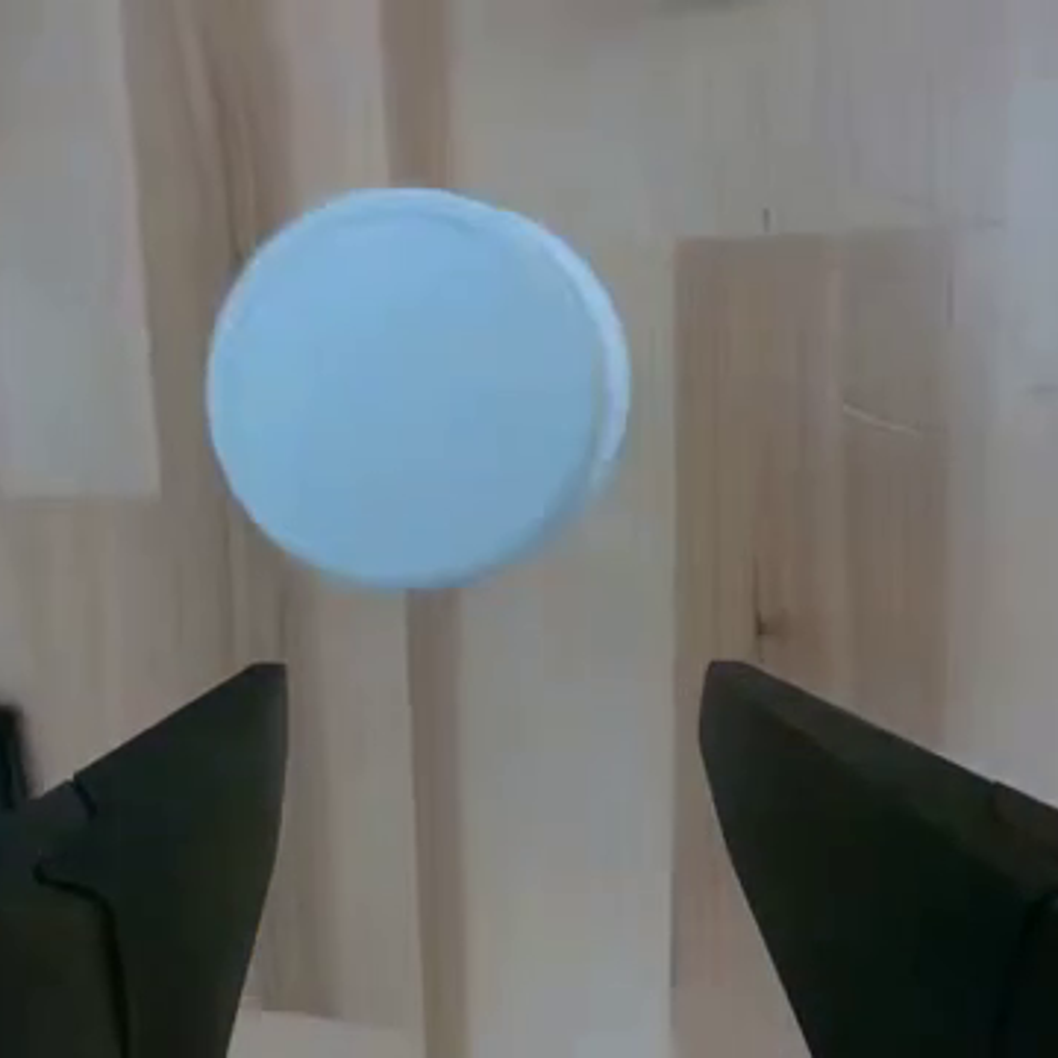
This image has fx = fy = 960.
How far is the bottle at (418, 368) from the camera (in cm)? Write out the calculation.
Real size ≈ 3.4 cm
Opposite edges: (418, 189), (418, 586)
Size in pixels = 586 - 189 = 397 px
Distance = focal length · real size / size in pixels = 960 · 3.4 / 397 = 8.2 cm
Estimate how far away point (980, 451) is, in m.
0.14
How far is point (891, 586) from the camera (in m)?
0.14
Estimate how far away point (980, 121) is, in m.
0.13
